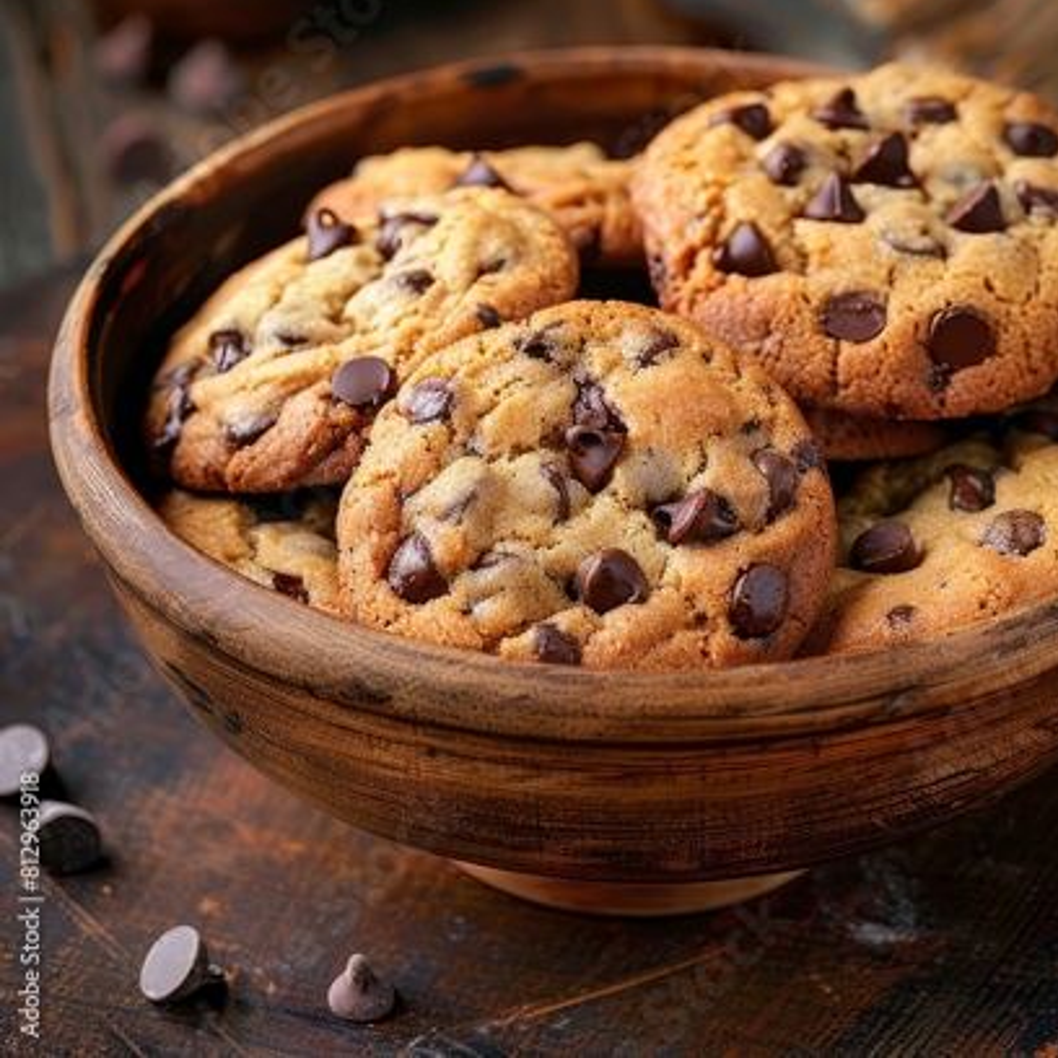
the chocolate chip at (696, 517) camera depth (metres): 0.421
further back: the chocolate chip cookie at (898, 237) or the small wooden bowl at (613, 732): chocolate chip cookie
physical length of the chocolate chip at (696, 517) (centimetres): 1.2
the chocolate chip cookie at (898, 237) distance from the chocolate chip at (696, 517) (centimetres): 7.0
